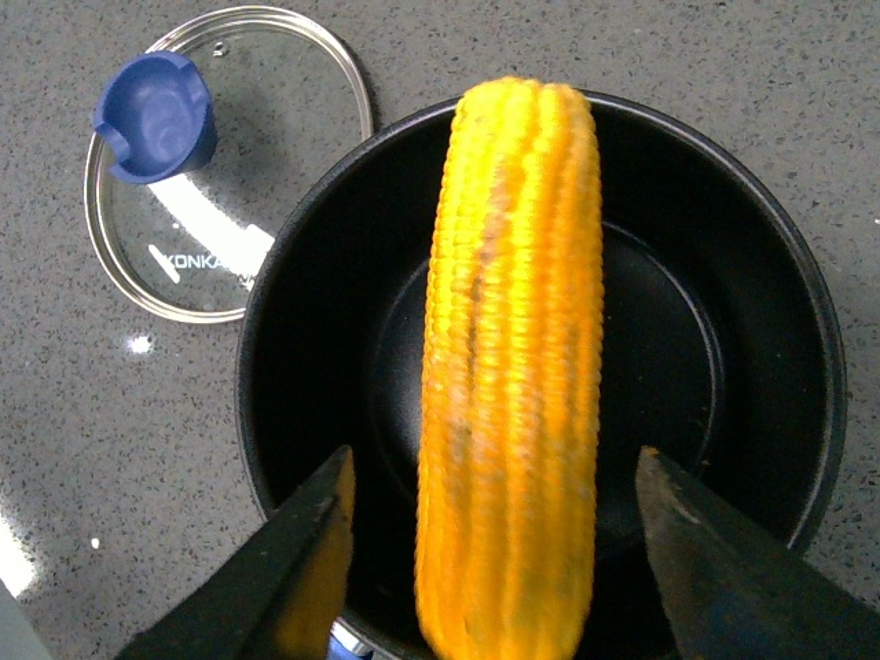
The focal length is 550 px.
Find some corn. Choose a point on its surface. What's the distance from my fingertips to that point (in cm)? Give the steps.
Where the fingertips would meet: at (483, 459), depth ≈ 10.0 cm
Corn: at (505, 542), depth ≈ 12.0 cm
Forward = object depth - fingertip depth = 12.0 - 10.0 = 2.0 cm
Right of the fingertips ≈ 0.6 cm
Down from the fingertips ≈ 2.3 cm
Straight-line distance = √(forward² + right² + down²) = √(2.0² + 0.6² + 2.3²) = 3.1 cm
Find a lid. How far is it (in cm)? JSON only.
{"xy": [182, 241], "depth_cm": 28.9}
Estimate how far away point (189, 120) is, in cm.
23.5
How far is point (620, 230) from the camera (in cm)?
21.7
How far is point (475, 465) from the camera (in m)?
0.122
